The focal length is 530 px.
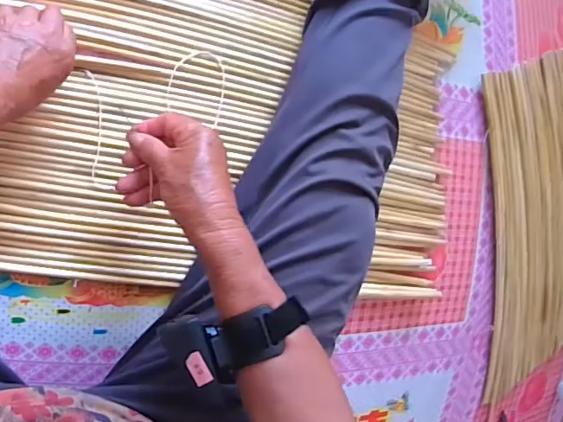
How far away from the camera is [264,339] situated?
0.360 metres

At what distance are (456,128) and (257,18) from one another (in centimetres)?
32.4

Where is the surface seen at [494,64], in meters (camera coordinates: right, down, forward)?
(0.335, -0.201, 0.736)

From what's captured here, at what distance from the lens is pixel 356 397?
2.173 feet

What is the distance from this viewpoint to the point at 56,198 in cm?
45.9

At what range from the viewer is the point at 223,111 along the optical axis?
525 mm

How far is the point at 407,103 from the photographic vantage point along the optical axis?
64.4 cm

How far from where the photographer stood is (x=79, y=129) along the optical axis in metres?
0.457

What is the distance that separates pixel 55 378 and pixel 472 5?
2.371 ft

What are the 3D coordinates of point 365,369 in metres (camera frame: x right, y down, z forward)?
(0.116, 0.196, 0.655)

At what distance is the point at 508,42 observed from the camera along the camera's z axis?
0.754 metres

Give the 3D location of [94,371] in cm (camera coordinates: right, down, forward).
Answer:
(-18.0, 16.7, 50.1)

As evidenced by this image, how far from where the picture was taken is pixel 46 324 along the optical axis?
471 millimetres

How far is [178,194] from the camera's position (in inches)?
14.95
